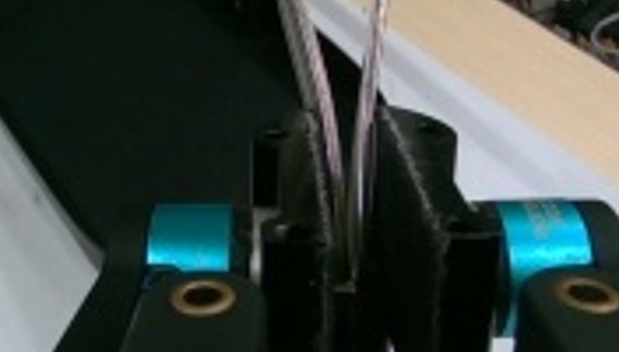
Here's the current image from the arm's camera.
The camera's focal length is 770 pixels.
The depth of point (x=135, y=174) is 36.5 cm.
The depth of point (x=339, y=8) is 44.6 cm.
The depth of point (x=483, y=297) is 7.8 cm.
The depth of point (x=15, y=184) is 36.5 cm.
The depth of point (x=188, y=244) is 8.4 cm.
